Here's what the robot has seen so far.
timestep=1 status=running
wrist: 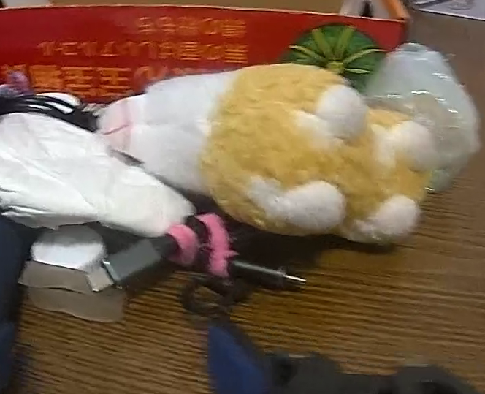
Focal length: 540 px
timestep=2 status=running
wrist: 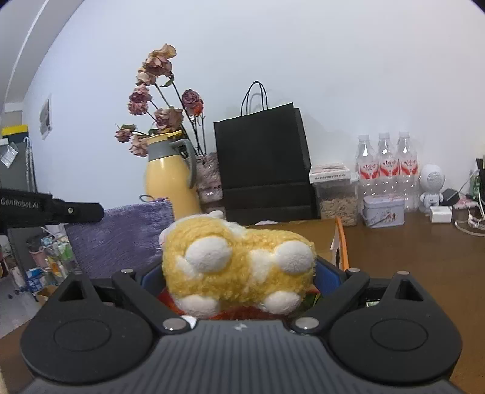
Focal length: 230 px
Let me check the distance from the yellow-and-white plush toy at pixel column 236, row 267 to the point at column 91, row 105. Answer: About 141.4 centimeters.
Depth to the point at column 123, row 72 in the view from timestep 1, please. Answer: About 30.4 centimeters.
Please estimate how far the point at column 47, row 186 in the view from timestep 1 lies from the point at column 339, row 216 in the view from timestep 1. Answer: About 10.7 centimeters.
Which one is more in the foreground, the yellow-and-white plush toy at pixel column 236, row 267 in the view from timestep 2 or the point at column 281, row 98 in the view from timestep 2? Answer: The yellow-and-white plush toy at pixel column 236, row 267 in the view from timestep 2.
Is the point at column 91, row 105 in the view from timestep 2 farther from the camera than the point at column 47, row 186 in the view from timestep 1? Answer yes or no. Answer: Yes.
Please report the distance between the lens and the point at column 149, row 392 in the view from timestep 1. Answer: About 16.6 centimeters.
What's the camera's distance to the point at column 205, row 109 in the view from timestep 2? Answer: About 73.6 centimeters.
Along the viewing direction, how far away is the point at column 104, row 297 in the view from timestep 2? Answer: About 7.7 centimeters.
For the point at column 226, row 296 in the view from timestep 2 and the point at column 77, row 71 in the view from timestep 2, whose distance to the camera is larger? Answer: The point at column 77, row 71 in the view from timestep 2.
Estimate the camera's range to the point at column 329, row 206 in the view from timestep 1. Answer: About 17.7 centimeters.
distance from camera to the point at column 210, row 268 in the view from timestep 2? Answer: About 10.0 centimeters.
